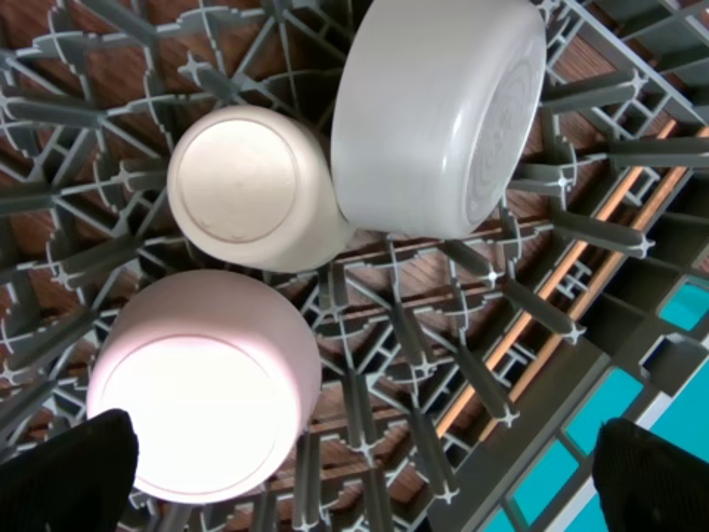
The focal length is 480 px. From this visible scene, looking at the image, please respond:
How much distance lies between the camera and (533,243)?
307 mm

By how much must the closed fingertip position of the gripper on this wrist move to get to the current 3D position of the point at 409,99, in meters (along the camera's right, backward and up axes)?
(0.017, -0.068, 0.090)

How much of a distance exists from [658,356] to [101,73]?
34.4 centimetres

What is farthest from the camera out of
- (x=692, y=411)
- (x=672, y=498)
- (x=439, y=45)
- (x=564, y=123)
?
(x=692, y=411)

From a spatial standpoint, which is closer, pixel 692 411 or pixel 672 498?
pixel 672 498

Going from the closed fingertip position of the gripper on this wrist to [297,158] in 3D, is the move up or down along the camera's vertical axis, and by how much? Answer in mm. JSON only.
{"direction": "up", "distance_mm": 72}

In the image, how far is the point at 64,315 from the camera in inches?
11.94

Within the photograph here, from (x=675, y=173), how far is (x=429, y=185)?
0.21m

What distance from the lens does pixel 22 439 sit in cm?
30.8

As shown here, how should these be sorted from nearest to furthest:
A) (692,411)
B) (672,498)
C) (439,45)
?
(672,498) → (439,45) → (692,411)

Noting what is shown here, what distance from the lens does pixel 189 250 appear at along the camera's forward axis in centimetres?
28.3

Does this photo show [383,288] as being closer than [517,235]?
No

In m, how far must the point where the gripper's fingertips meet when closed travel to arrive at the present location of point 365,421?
0.18

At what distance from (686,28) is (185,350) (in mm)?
289

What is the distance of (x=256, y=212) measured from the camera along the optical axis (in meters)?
0.18

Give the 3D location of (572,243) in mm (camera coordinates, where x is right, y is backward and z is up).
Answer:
(134, -291, 14)

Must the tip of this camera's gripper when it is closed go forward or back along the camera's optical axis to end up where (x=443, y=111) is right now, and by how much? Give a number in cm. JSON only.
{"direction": "forward", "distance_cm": 6.6}

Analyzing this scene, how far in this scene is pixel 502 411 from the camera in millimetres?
247

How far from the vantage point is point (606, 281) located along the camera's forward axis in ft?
0.97

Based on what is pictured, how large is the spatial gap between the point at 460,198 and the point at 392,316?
132 mm

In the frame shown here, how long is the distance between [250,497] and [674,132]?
36.2 centimetres

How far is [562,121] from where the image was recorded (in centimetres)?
29.1

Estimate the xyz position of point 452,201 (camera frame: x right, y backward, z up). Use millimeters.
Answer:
(37, -178, 24)

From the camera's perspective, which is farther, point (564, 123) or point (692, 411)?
point (692, 411)

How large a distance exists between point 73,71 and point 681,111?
34.8cm

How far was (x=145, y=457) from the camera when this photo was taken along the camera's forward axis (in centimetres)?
22.4

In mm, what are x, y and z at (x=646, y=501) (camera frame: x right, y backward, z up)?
(49, -78, -39)
